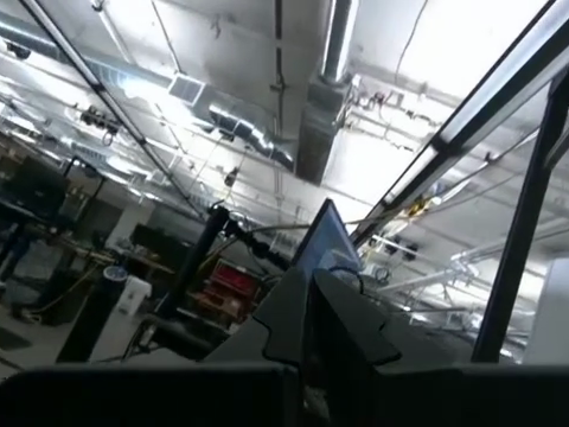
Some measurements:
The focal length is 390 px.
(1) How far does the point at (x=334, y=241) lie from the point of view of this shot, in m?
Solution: It's about 1.188 m away.
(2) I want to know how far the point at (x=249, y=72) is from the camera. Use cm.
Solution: 334.7 cm or so.
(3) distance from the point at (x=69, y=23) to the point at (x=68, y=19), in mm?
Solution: approx 37 mm
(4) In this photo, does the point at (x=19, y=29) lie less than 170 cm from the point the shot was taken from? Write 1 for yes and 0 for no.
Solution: 0
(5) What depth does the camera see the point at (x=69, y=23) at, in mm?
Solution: About 3489 mm.
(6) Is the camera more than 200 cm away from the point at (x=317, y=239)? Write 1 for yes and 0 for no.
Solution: 0
